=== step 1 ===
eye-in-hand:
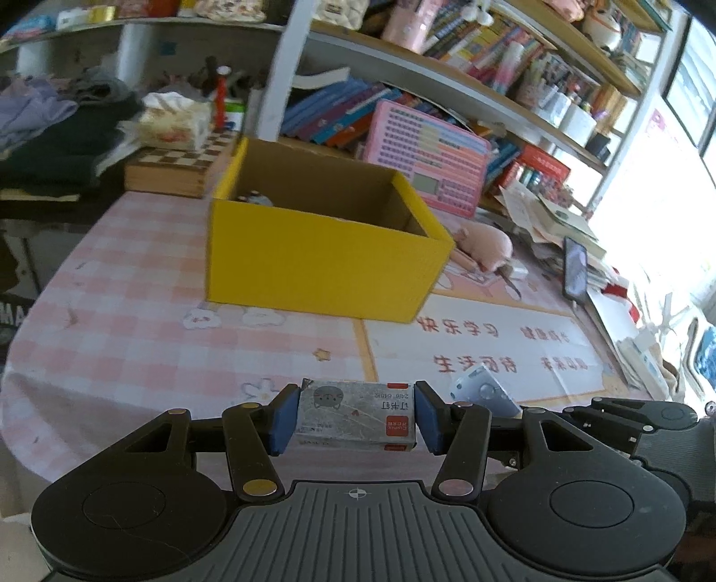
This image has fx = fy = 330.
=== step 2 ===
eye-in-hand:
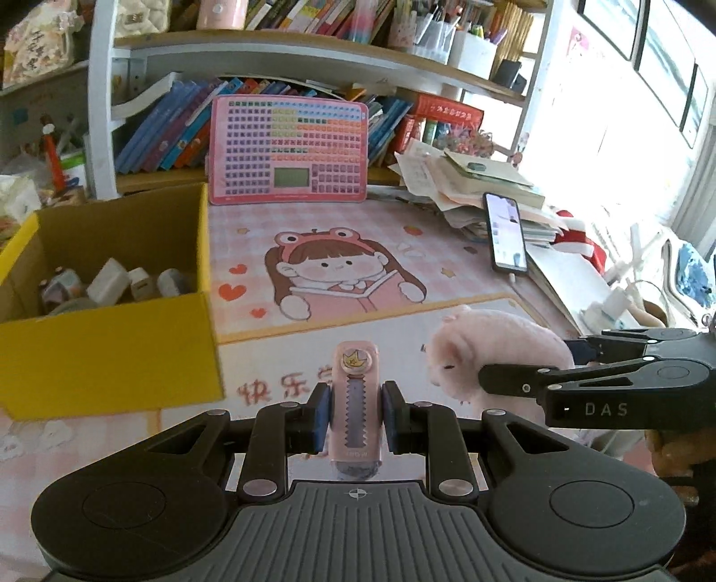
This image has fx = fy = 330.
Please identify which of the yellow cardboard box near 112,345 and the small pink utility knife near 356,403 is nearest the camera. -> small pink utility knife
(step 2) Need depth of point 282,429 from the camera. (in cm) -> 8.4
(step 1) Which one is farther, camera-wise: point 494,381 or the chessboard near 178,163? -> chessboard near 178,163
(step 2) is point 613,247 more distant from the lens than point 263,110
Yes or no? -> Yes.
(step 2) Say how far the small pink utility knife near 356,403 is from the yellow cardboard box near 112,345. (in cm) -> 17.7
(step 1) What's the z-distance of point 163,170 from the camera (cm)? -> 41.9
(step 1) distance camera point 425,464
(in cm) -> 27.2
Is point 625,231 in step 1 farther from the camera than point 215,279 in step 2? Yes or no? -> Yes.
